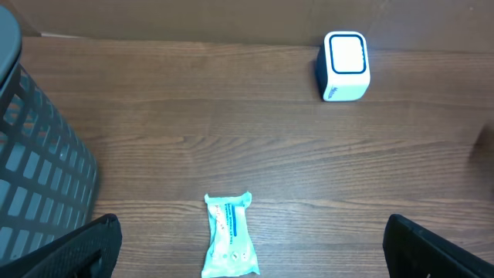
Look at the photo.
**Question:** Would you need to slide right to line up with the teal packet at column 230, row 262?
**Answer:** no

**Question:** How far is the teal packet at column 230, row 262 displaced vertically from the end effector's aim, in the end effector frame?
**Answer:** The up/down move of the end effector in its own frame that lines it up with the teal packet at column 230, row 262 is 25.0 cm down.

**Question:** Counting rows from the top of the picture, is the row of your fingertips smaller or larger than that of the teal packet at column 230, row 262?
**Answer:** The row number is smaller for the fingertips.

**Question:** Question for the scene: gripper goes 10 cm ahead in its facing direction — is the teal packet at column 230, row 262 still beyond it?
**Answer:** yes

